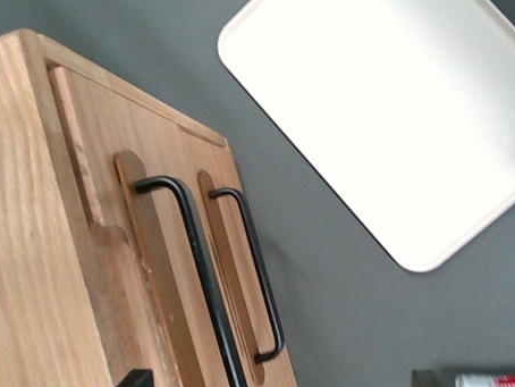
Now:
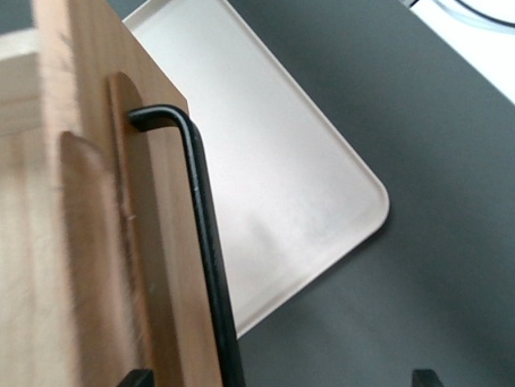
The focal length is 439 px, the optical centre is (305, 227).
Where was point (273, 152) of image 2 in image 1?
[473, 77]
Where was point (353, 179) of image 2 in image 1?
out of view
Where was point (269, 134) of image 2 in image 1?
[467, 59]
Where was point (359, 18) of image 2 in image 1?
out of view
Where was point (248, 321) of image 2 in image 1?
[460, 236]
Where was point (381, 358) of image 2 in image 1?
out of view
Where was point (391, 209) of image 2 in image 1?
out of view
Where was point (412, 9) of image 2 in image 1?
out of view
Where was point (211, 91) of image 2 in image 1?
[403, 18]
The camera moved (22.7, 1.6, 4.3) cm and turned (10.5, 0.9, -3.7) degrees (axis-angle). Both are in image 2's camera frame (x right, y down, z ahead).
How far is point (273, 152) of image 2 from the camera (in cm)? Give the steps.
In image 1: (473, 77)
Lens distortion: small
Corrected for the turn = (473, 77) rotated by (-10.5, -0.9, 3.7) degrees = (465, 173)
Disparity in x = 465 - 273 = 192 px
Pixels from centre = 465 - 305 = 160 px
Depth = (focal length · move right - pixels from centre · move ahead) / disparity = (439 · 22.7 - 160 · 4.3) / 192 = (9965.3 - 688) / 192 = 9277.3 / 192 = 48.3 cm
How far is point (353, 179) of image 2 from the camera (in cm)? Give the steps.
In image 1: out of view, so can't triangulate
Depth ≈ 46.4 cm
